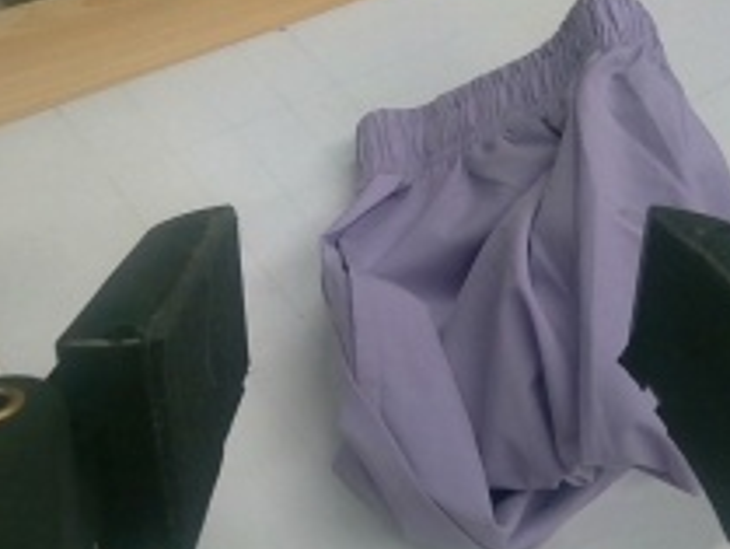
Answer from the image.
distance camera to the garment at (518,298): 0.22 m
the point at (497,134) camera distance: 0.30 m
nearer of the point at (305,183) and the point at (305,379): the point at (305,379)
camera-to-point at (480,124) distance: 0.30 m
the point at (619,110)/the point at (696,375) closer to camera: the point at (696,375)
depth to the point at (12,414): 0.07 m
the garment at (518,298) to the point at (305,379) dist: 0.10 m
